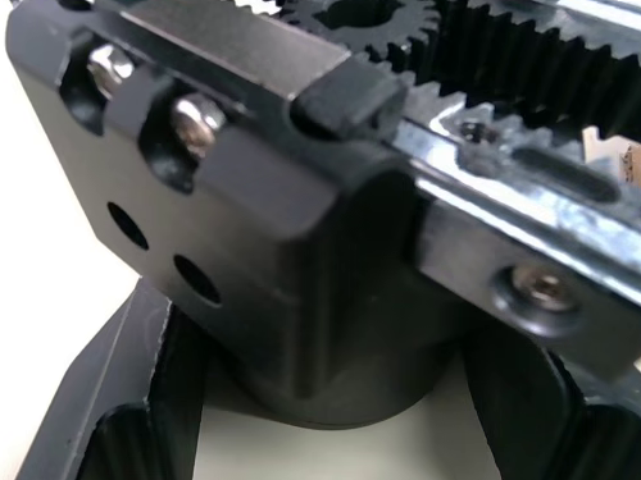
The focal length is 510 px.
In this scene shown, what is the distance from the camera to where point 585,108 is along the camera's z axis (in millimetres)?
55

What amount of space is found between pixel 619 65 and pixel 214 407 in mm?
70

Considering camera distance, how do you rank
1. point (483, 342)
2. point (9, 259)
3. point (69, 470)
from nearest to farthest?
point (69, 470) < point (483, 342) < point (9, 259)

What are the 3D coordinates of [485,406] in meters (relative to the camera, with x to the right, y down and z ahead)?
(0.026, 0.027, 0.083)

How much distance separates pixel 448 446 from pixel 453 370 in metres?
0.01

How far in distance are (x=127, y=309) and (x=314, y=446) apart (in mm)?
37

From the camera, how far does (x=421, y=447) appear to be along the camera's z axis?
3.27 inches

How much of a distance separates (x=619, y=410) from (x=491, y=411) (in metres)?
0.02

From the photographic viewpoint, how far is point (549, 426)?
6.3 cm

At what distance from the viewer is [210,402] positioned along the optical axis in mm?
80

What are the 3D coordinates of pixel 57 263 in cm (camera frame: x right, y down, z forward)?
(-5.3, 0.5, 9.9)

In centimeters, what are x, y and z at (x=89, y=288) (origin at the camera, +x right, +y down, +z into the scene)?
(-4.5, 0.9, 9.6)

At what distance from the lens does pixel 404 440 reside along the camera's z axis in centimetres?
8.3

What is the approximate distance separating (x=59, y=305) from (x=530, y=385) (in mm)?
81

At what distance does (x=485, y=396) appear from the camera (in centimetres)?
8.0

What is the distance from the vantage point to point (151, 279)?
0.185 feet

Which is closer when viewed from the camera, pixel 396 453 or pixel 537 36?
pixel 537 36

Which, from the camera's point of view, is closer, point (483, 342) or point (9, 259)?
point (483, 342)

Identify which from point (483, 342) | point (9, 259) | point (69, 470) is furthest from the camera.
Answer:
point (9, 259)

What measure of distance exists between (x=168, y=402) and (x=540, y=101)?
55 mm

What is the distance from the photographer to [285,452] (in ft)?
0.26

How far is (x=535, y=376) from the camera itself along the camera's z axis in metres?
0.07
